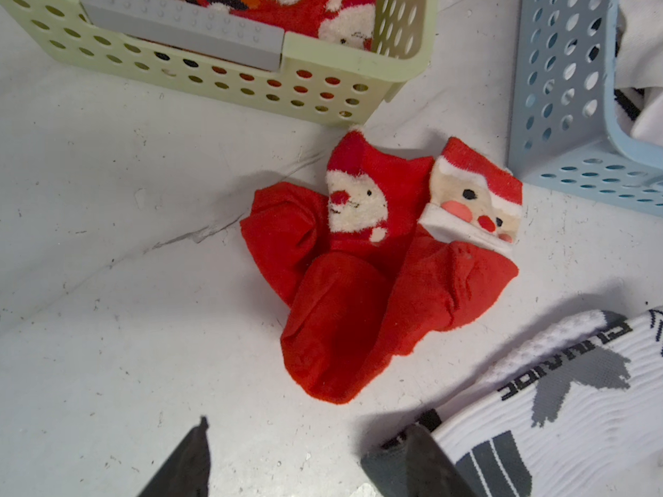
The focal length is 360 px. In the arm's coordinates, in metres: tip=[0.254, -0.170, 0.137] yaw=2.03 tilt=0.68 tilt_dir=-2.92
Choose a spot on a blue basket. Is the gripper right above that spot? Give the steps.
Blue basket: at (574, 154)
Where the gripper would land: (276, 377)
Gap right in the image ≈ 0.158 m
Gap up in the image ≈ 0.113 m
Image right, in the arm's axes = (cos(yaw), sin(yaw)) = (cos(2.03), sin(2.03)) = (-0.443, 0.896)
Image up, in the arm's axes = (-sin(yaw), cos(yaw)) = (-0.896, -0.443)
Move = gap right · image right + gap up · image up = 0.158 · (-0.443, 0.896) + 0.113 · (-0.896, -0.443) = (-0.171, 0.092) m
New position = tip + move = (0.254, -0.170) + (-0.171, 0.092) = (0.083, -0.078) m
Length of the move = √((-0.171)² + 0.092²) = 0.194 m
Lined up (within 0.02 m)? 0.194 ≥ 0.02, so no
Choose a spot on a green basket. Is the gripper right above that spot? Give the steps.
Green basket: at (329, 86)
Where the gripper would land: (276, 377)
Gap right in the image ≈ 0.021 m
Gap up in the image ≈ 0.142 m
Image right, in the arm's axes = (cos(yaw), sin(yaw)) = (cos(2.03), sin(2.03)) = (-0.443, 0.896)
Image up, in the arm's axes = (-sin(yaw), cos(yaw)) = (-0.896, -0.443)
Move = gap right · image right + gap up · image up = 0.021 · (-0.443, 0.896) + 0.142 · (-0.896, -0.443) = (-0.137, -0.044) m
New position = tip + move = (0.254, -0.170) + (-0.137, -0.044) = (0.117, -0.214) m
Length of the move = √((-0.137)² + (-0.044)²) = 0.144 m
Lined up (within 0.02 m)? 0.144 ≥ 0.02, so no
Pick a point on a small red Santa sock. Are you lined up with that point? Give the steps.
Small red Santa sock: at (457, 270)
Where the gripper would land: (276, 377)
Gap right in the image ≈ 0.085 m
Gap up in the image ≈ 0.053 m
Image right, in the arm's axes = (cos(yaw), sin(yaw)) = (cos(2.03), sin(2.03)) = (-0.443, 0.896)
Image up, in the arm's axes = (-sin(yaw), cos(yaw)) = (-0.896, -0.443)
Move = gap right · image right + gap up · image up = 0.085 · (-0.443, 0.896) + 0.053 · (-0.896, -0.443) = (-0.085, 0.053) m
New position = tip + move = (0.254, -0.170) + (-0.085, 0.053) = (0.169, -0.117) m
Length of the move = √((-0.085)² + 0.053²) = 0.100 m
Lined up (within 0.02 m)? 0.100 ≥ 0.02, so no
